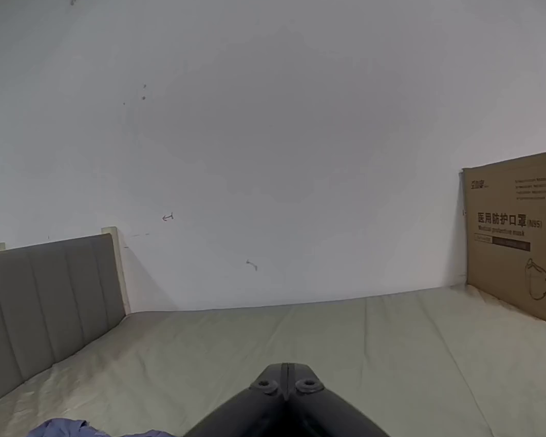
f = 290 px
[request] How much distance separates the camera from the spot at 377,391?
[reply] 472 mm from the camera.
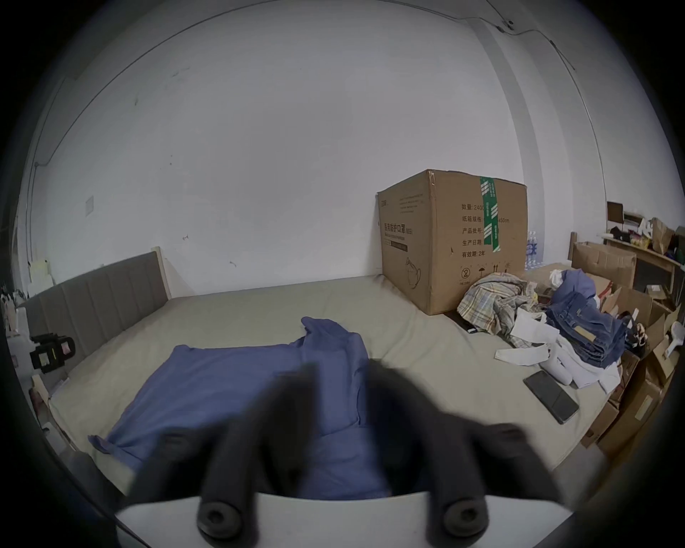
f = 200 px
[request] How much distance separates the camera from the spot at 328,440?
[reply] 263 mm from the camera.
